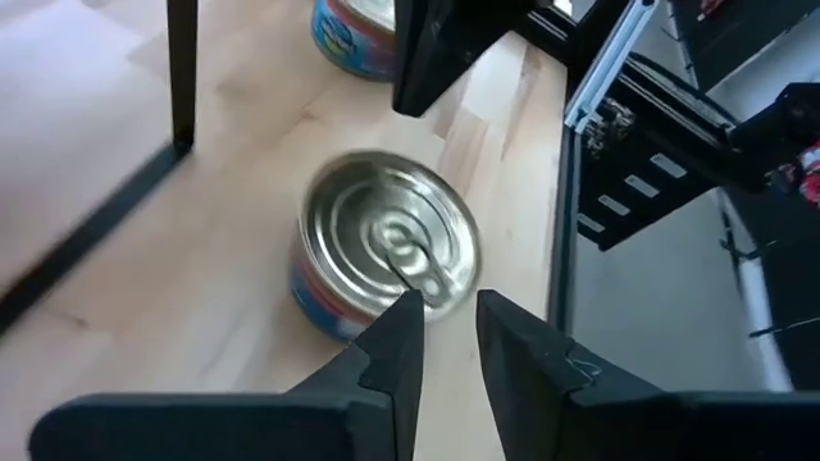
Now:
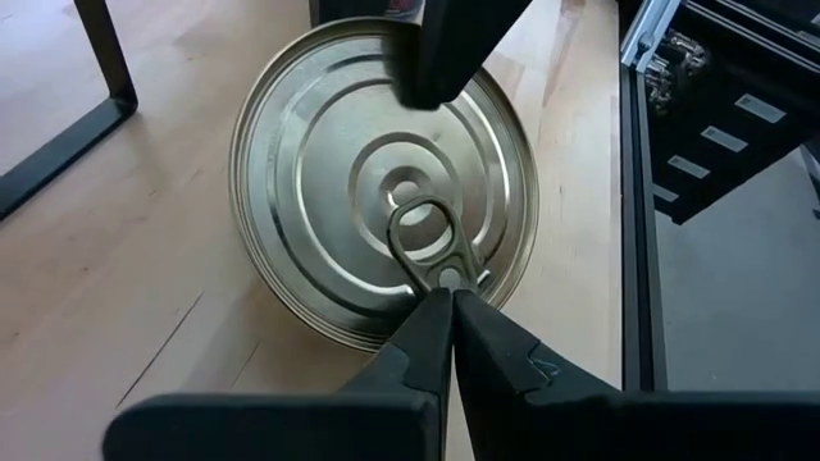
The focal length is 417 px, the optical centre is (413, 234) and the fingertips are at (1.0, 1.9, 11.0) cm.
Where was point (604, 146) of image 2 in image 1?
[544, 196]
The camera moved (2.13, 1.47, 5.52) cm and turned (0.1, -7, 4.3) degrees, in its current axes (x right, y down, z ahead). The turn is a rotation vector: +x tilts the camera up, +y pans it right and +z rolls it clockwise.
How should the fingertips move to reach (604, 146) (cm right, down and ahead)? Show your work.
In image 1: (544, 196)
Lens distortion: small
Corrected for the turn = (544, 196) rotated by (-0.1, 7, -4.3) degrees = (599, 183)
Parallax in y = 183 − 146 = 37 px
Pixels from centre = 183 − 234 = -51 px
Depth = (focal length × move down − pixels from centre × move ahead) ÷ parallax = (417 × 1.47 − (-51) × 5.52) ÷ 37 = (612.99 − (-281.52)) ÷ 37 = 894.51 ÷ 37 = 24.2 cm
Right of the camera = (x − centre x) × depth ÷ focal length = (604 − 413) × 24.2 ÷ 417 = 11.1 cm
Down from the camera = (y − centre y) × depth ÷ focal length = (146 − 234) × 24.2 ÷ 417 = -5.1 cm
Offset = (right, down, depth) − fingertips = (11.1, -5.1, 24.2) − (1.0, 1.9, 11.0) = (10.1, -7.0, 13.2) cm
Between the fingers? no
